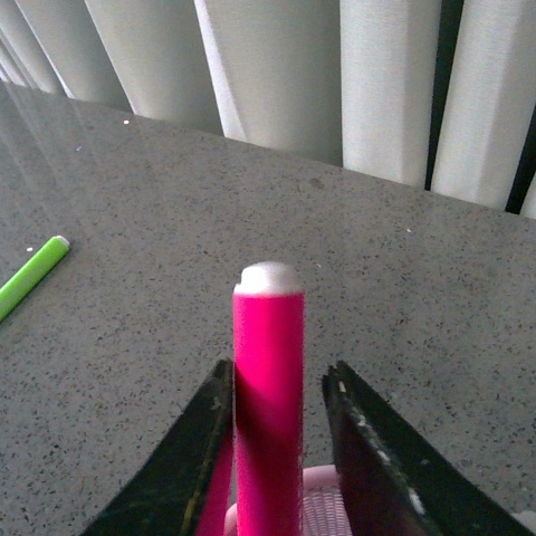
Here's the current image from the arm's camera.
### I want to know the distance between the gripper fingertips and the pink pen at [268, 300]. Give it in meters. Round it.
about 0.02 meters

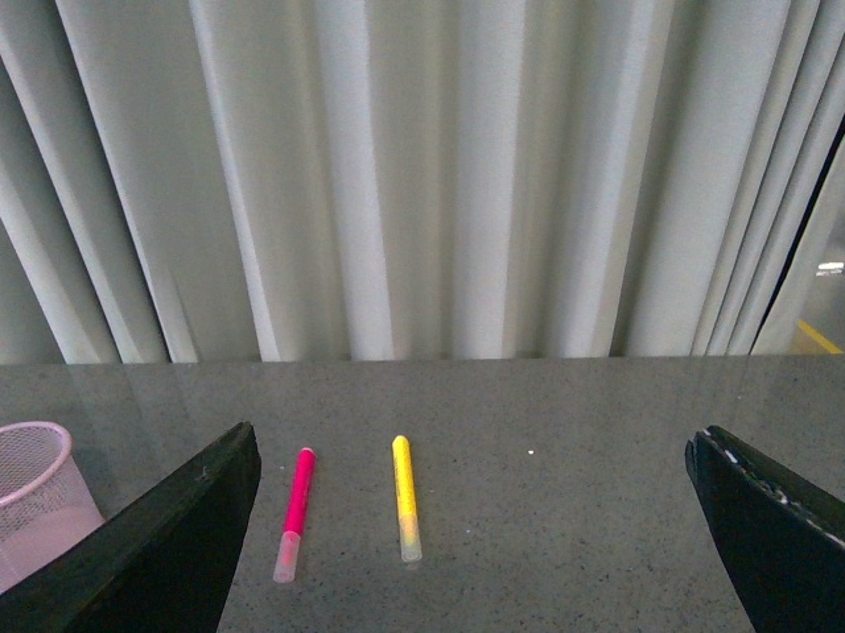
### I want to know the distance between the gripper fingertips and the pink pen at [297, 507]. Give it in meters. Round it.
about 0.38 meters

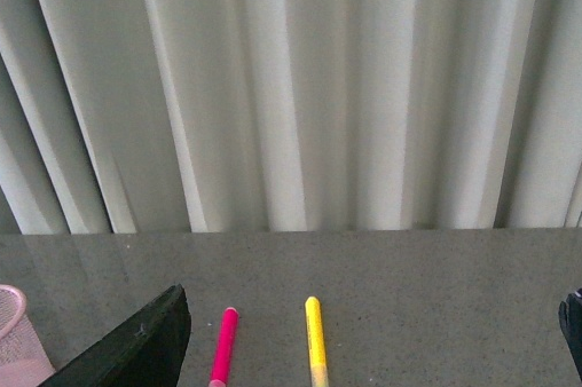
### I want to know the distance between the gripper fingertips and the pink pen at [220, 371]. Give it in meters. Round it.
about 0.38 meters

